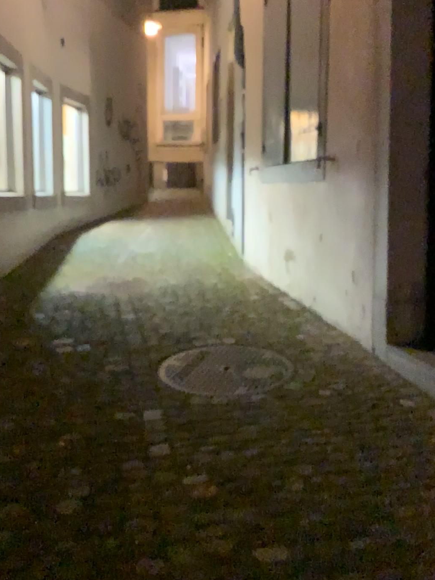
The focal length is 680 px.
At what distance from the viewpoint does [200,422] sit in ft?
9.71

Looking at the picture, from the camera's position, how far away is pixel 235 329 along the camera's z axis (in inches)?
166

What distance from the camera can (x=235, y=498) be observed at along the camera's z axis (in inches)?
93.1

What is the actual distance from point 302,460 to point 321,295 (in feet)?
6.44

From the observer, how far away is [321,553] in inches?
81.3

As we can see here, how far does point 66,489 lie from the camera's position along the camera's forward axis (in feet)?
7.98

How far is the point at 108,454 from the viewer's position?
2.68 metres

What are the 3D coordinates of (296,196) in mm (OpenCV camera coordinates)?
(565, -674, 4889)

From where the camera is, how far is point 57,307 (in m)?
4.70

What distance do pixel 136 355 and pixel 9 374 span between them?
2.23 feet

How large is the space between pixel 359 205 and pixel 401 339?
0.77 m

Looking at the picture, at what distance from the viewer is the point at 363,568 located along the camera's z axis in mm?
1989

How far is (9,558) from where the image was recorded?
2.06 metres

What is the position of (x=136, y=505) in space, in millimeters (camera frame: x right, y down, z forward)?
(-271, 722, 2329)

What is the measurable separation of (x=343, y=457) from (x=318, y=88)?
2.64 meters

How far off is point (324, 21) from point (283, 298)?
1.90 metres

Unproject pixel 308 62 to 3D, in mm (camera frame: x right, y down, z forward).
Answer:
(640, -1592, 4720)
